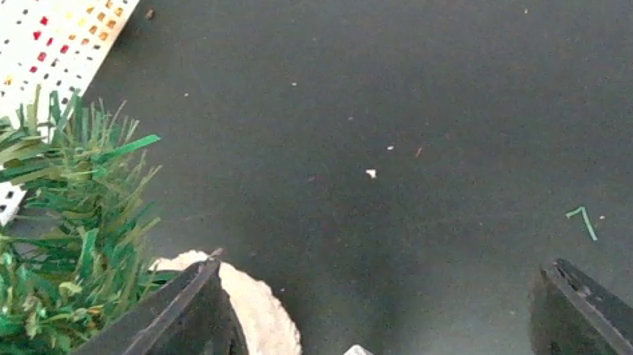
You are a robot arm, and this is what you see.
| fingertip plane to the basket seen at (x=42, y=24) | 230 mm |
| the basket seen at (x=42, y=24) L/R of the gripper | left |
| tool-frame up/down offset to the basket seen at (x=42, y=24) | 22 mm down |
